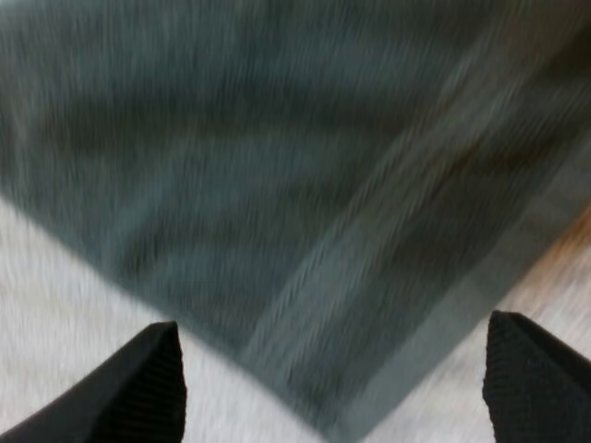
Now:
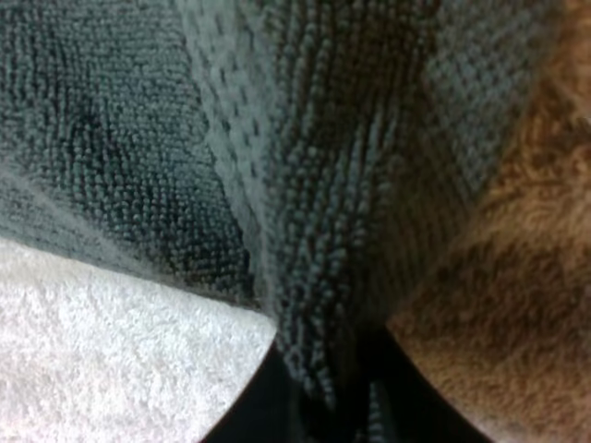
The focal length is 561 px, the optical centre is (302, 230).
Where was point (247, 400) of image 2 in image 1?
on the gripper
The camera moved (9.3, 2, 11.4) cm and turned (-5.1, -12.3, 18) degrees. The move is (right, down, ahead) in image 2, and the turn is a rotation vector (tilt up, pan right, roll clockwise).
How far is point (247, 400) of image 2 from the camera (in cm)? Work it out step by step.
Match in image 1: it moves with the camera, so can't triangulate
Depth by eye ~ 7.4 cm
